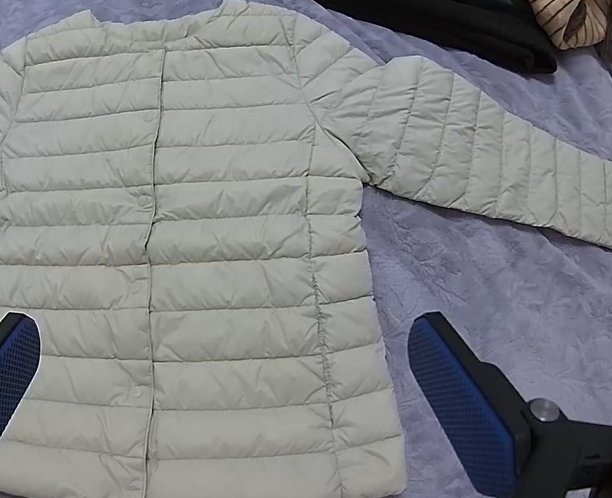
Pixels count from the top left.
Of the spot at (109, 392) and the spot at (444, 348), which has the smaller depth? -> The spot at (444, 348)
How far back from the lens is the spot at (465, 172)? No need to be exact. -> Around 40 cm
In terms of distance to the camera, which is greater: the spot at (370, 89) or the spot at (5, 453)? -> The spot at (370, 89)
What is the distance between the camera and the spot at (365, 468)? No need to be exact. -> Around 30 cm
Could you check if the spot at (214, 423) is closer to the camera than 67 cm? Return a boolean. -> True
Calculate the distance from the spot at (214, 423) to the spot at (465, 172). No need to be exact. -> Around 31 cm
